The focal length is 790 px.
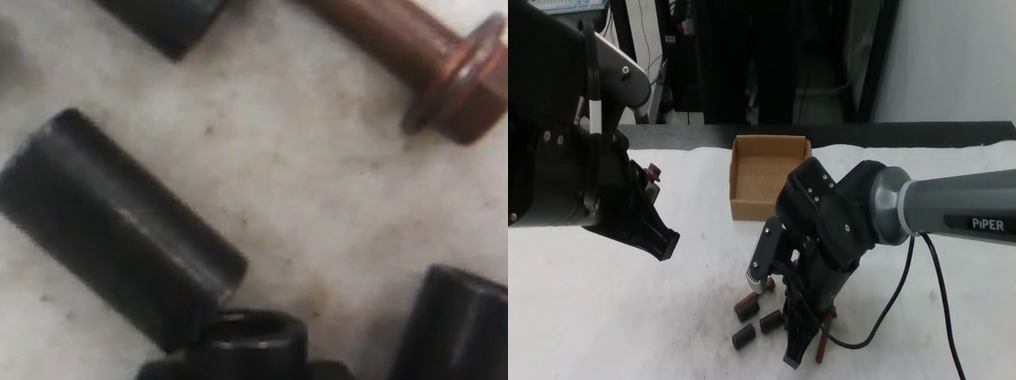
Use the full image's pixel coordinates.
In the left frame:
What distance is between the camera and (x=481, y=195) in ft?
0.399

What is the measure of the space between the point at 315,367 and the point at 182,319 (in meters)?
0.022

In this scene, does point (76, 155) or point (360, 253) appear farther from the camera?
point (360, 253)

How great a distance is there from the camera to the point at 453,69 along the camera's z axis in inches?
4.15

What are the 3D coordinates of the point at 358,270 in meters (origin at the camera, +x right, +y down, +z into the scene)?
(0.016, 0.012, 0.121)

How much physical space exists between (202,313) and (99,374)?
0.081ft

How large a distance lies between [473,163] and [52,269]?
65 millimetres

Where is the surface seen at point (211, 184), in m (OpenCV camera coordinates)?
(-0.006, -0.001, 0.117)

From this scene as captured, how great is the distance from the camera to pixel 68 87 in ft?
0.373

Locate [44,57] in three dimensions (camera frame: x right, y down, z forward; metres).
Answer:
(-0.030, -0.019, 0.113)

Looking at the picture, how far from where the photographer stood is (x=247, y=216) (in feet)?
0.388

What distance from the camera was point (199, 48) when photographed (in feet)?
0.377

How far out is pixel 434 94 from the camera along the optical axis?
0.349 ft

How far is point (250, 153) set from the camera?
0.117m

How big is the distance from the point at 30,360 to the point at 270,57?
0.057 meters

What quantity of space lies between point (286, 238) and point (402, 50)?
3.3 centimetres

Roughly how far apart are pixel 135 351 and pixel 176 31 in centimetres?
4.8

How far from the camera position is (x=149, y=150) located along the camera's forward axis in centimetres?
11.6

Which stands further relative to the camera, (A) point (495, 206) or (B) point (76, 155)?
(A) point (495, 206)

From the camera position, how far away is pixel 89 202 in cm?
10.1
